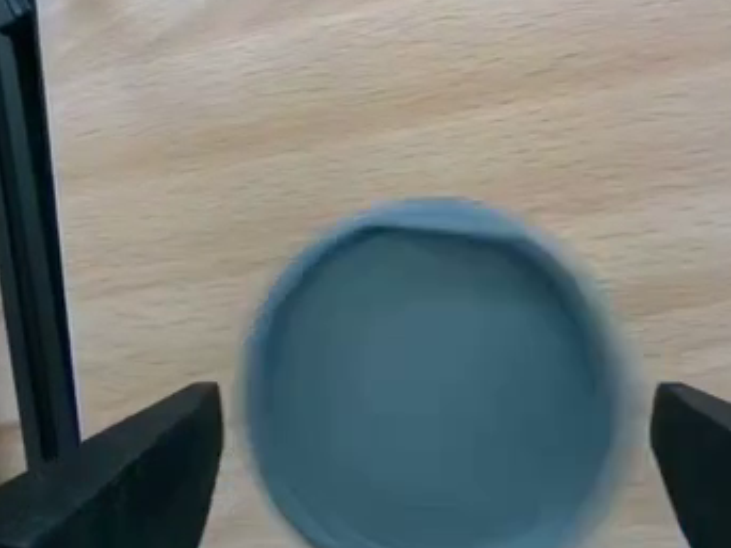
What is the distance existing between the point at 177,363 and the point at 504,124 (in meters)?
0.106

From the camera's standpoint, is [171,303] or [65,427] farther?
[65,427]

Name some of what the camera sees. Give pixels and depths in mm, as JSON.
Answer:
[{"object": "rail", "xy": [9, 222], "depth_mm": 232}]

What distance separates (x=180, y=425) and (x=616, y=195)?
0.398ft

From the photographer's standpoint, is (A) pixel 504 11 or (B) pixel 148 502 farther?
(A) pixel 504 11

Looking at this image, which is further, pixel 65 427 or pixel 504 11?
pixel 65 427

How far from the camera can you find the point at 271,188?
0.186m

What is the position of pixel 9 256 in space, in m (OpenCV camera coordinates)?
(-0.118, -0.006, 0.230)

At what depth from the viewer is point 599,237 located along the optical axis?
167mm

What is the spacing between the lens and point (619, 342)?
164 mm

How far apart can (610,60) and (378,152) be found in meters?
0.062

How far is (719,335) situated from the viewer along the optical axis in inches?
6.26

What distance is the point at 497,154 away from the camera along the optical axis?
17.4 centimetres

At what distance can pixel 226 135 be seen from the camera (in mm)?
190

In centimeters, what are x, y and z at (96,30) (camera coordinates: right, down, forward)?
(-7.7, -7.0, 20.1)

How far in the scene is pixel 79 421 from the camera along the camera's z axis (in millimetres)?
192

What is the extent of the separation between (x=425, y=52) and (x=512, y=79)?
0.94 inches

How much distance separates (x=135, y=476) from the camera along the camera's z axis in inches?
3.03
